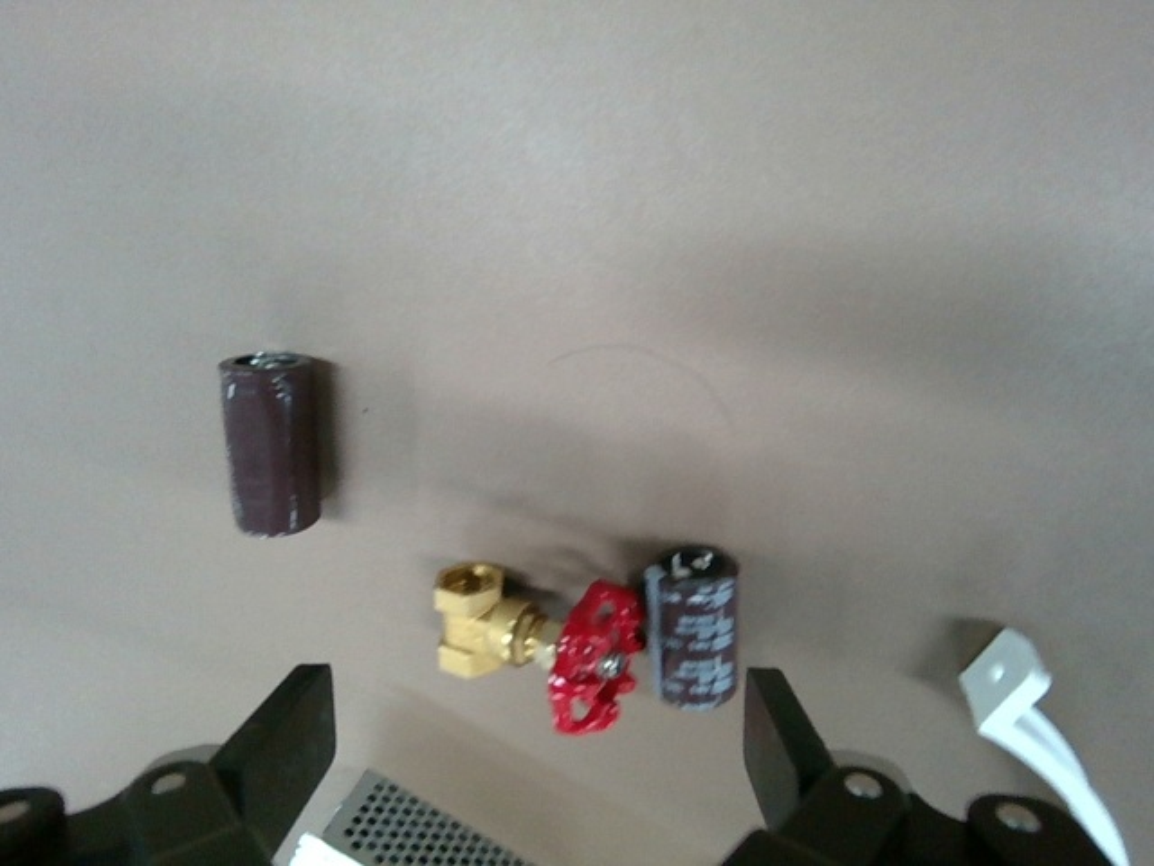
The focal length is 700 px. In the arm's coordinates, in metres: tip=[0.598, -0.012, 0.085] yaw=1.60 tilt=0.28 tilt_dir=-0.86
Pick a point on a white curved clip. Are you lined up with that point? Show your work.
White curved clip: at (1003, 681)
Where the gripper would land: (609, 549)
Gap right in the picture ≈ 0.125 m
Gap up in the picture ≈ -0.026 m
Picture right, in the arm's axes = (cos(yaw), sin(yaw)) = (cos(1.60), sin(1.60)) = (-0.029, 1.000)
Picture up, in the arm's axes = (-sin(yaw), cos(yaw)) = (-1.000, -0.029)
Move = gap right × picture right + gap up × picture up = 0.125 × (-0.029, 1.000) + (-0.026) × (-1.000, -0.029) = (0.022, 0.126) m
Goal = tip + move = (0.598, -0.012) + (0.022, 0.126) = (0.620, 0.114) m
Distance to move = √(0.022² + 0.126²) = 0.128 m
Lined up (within 0.02 m)? 0.128 ≥ 0.02, so no
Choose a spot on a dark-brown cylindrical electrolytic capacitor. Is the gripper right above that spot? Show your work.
Dark-brown cylindrical electrolytic capacitor: at (265, 386)
Where the gripper would land: (609, 549)
Gap right in the picture ≈ -0.112 m
Gap up in the picture ≈ 0.060 m
Picture right, in the arm's axes = (cos(yaw), sin(yaw)) = (cos(1.60), sin(1.60)) = (-0.029, 1.000)
Picture up, in the arm's axes = (-sin(yaw), cos(yaw)) = (-1.000, -0.029)
Move = gap right × picture right + gap up × picture up = -0.112 × (-0.029, 1.000) + 0.060 × (-1.000, -0.029) = (-0.057, -0.114) m
Goal = tip + move = (0.598, -0.012) + (-0.057, -0.114) = (0.541, -0.126) m
Distance to move = √((-0.057)² + (-0.114)²) = 0.127 m
Lined up (within 0.02 m)? 0.127 ≥ 0.02, so no
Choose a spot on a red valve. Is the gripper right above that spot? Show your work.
Red valve: at (599, 639)
Where the gripper would land: (609, 549)
Gap right in the picture ≈ 0.005 m
Gap up in the picture ≈ -0.013 m
Picture right, in the arm's axes = (cos(yaw), sin(yaw)) = (cos(1.60), sin(1.60)) = (-0.029, 1.000)
Picture up, in the arm's axes = (-sin(yaw), cos(yaw)) = (-1.000, -0.029)
Move = gap right × picture right + gap up × picture up = 0.005 × (-0.029, 1.000) + (-0.013) × (-1.000, -0.029) = (0.013, 0.005) m
Goal = tip + move = (0.598, -0.012) + (0.013, 0.005) = (0.611, -0.007) m
Distance to move = √(0.013² + 0.005²) = 0.014 m
Lined up (within 0.02 m)? 0.014 < 0.02, so yes
